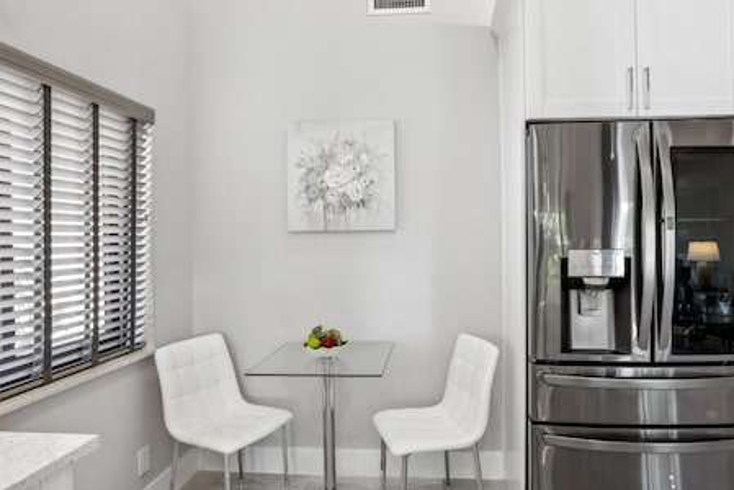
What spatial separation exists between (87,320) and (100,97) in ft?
3.17

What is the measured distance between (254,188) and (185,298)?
0.73 meters

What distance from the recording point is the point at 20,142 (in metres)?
2.06

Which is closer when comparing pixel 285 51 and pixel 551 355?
pixel 551 355

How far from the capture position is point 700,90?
2149 mm

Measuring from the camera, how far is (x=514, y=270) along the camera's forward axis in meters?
2.55

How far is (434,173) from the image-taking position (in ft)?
9.95

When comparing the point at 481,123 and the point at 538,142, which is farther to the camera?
the point at 481,123

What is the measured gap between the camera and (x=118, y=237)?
2655 millimetres

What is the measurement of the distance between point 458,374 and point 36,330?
74.4 inches

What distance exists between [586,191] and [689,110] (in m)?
0.59

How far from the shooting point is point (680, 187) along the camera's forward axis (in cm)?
205

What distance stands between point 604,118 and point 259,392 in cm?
237

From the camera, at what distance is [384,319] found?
10.1 ft

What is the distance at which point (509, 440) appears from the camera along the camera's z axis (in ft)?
9.08

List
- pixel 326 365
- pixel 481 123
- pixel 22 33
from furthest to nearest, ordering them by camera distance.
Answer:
pixel 481 123, pixel 326 365, pixel 22 33

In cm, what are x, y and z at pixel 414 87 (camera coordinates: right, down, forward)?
(27, -89, 304)

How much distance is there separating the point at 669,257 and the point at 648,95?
68cm

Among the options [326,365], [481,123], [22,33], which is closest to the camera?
[22,33]

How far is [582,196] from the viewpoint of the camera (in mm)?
2087

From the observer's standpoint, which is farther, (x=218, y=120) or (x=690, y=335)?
(x=218, y=120)

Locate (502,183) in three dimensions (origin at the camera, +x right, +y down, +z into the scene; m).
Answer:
(0.76, -0.34, 2.95)

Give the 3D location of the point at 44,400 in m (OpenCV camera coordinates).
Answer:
(-1.19, 0.58, 2.10)
